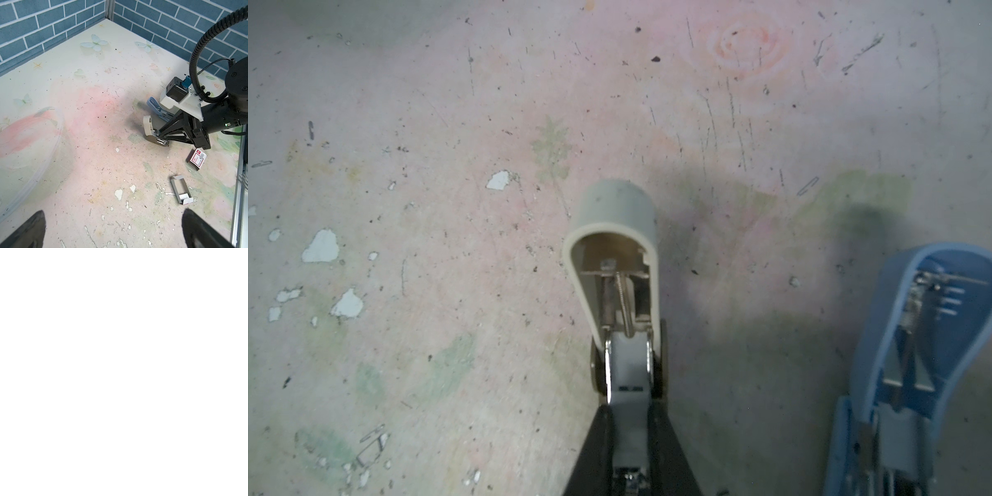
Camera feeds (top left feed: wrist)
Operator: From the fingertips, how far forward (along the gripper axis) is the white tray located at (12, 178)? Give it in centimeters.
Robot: Around 16.4 centimeters
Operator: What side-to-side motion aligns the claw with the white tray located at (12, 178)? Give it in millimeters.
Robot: 205 millimeters left
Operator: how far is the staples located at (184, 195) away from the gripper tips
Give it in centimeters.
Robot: Around 29.5 centimeters
